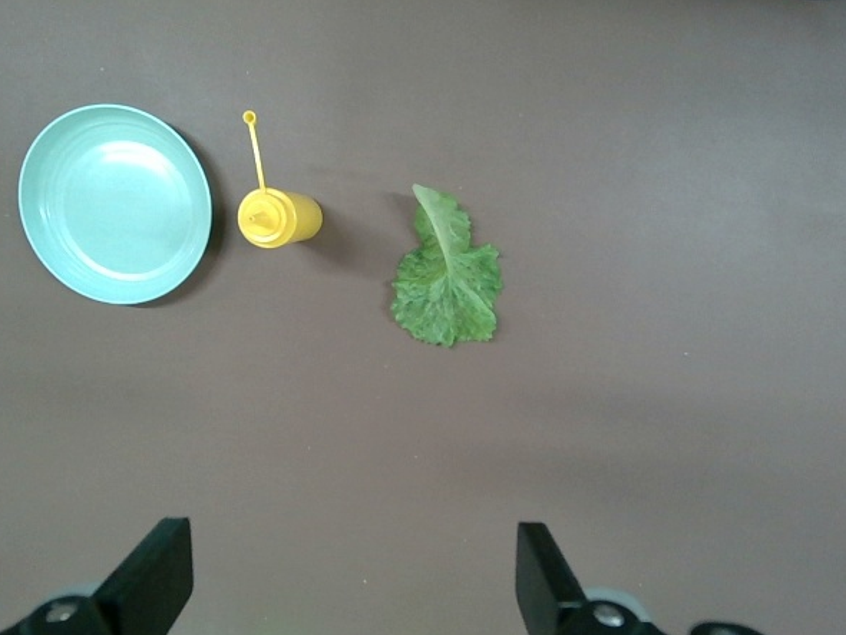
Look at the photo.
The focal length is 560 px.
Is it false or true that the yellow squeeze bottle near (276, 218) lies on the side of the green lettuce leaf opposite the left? False
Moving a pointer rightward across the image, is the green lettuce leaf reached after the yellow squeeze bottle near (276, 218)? Yes
